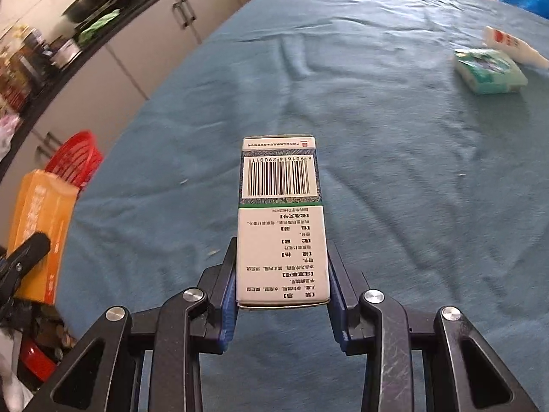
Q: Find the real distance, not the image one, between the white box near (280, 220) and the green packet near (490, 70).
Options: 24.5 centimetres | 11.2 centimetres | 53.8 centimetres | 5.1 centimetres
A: 24.5 centimetres
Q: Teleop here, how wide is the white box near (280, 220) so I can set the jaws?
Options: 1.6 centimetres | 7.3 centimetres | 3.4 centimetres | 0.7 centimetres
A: 3.4 centimetres
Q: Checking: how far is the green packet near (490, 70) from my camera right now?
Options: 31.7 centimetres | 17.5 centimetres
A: 17.5 centimetres
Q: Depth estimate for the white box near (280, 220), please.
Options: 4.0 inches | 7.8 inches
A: 4.0 inches
